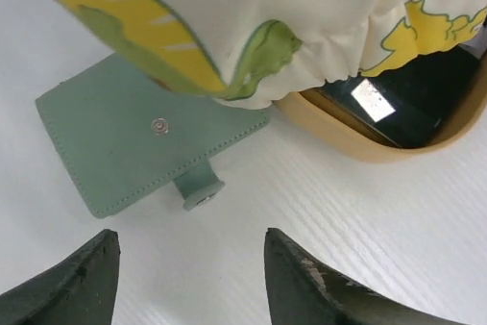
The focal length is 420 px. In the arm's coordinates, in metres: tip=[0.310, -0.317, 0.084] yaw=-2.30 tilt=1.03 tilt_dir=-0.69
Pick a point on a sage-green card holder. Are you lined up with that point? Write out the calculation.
Sage-green card holder: pixel (136, 134)
Spot straight below the gripper: (200, 240)
Gap right in the picture ≈ -0.031 m
Gap up in the picture ≈ 0.053 m
Picture right, in the arm's axes = (cos(yaw), sin(yaw)) = (cos(-2.30), sin(-2.30)) = (-0.666, -0.746)
Picture up, in the arm's axes = (-sin(yaw), cos(yaw)) = (0.746, -0.666)
Move = gap right × picture right + gap up × picture up = -0.031 × (-0.666, -0.746) + 0.053 × (0.746, -0.666) = (0.060, -0.012) m
Target = tip + move = (0.310, -0.317) + (0.060, -0.012) = (0.370, -0.329) m
Length of the move = √(0.060² + (-0.012)²) = 0.061 m
Lined up (within 0.02 m)? 0.061 ≥ 0.02, so no
